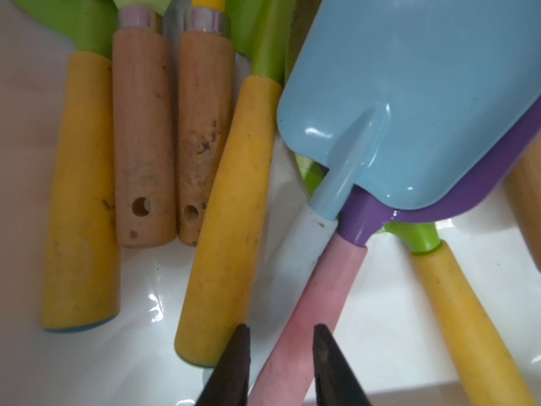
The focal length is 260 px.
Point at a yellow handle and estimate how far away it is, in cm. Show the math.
Pixel: (81, 268)
Opposite edges: (79, 326), (99, 55)
Apparent size = sqrt((99 - 79)^2 + (326 - 55)^2) = 272 px
Actual size ≈ 9.9 cm
Distance = focal length * actual size / apparent size = 260 * 9.9 / 272 = 9.5 cm
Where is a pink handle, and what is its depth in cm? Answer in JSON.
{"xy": [287, 372], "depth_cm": 10.6}
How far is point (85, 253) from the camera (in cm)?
9.6
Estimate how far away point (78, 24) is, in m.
0.107
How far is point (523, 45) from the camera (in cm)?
7.1
